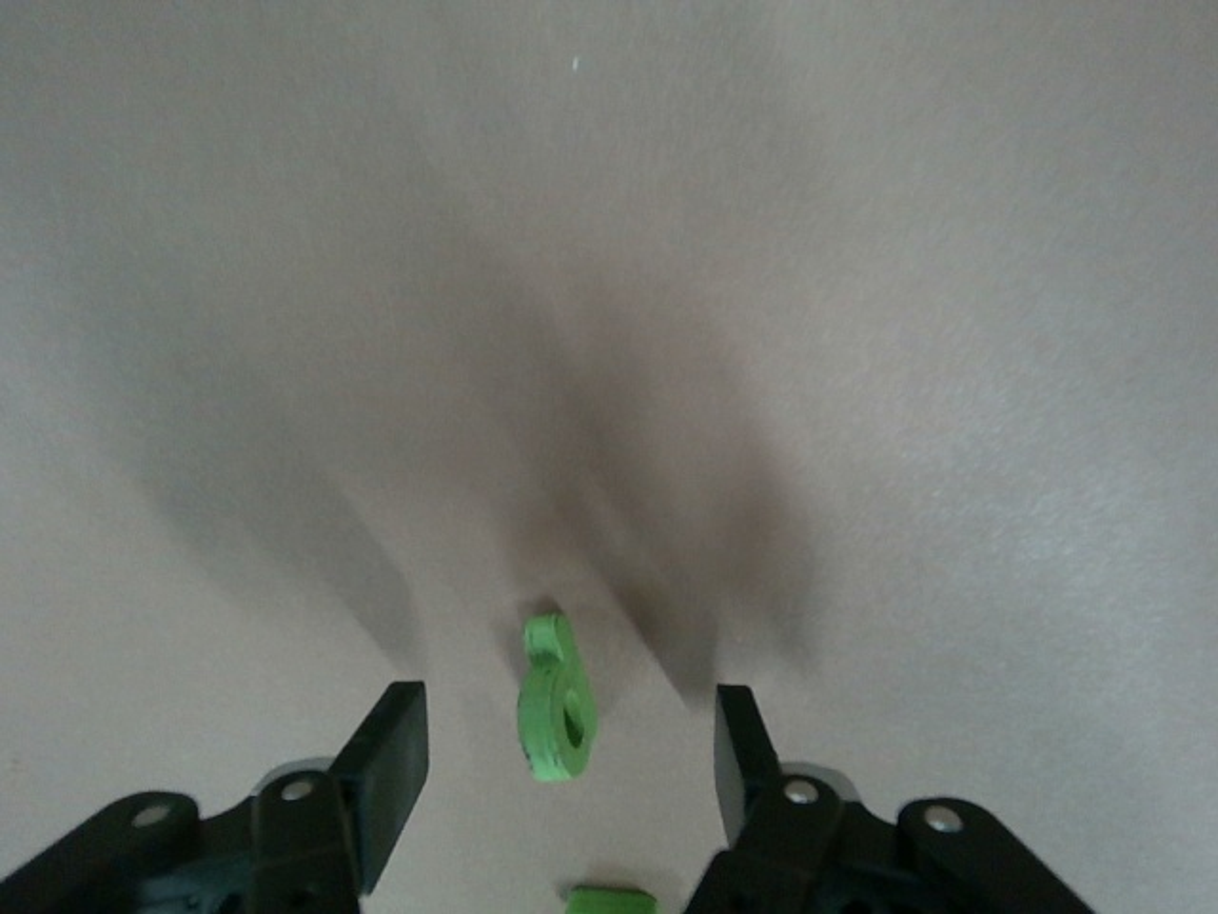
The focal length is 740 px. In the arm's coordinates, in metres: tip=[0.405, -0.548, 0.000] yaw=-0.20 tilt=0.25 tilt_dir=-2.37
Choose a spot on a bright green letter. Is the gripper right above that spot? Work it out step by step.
Bright green letter: pixel (558, 701)
Going straight down, the gripper lands at: (568, 744)
Offset right in the image: about 0.000 m
Offset up in the image: about 0.015 m
Image right, in the arm's axes = (cos(yaw), sin(yaw)) = (cos(-0.20), sin(-0.20)) = (0.980, -0.199)
Image up, in the arm's axes = (-sin(yaw), cos(yaw)) = (0.199, 0.980)
Move = offset right * image right + offset up * image up = 0.000 * (0.980, -0.199) + 0.015 * (0.199, 0.980) = (0.003, 0.015) m
Goal = tip + move = (0.405, -0.548) + (0.003, 0.015) = (0.408, -0.533) m
Distance to move = sqrt(0.003^2 + 0.015^2) = 0.015 m
Lined up (within 0.02 m)? 0.015 < 0.02, so yes
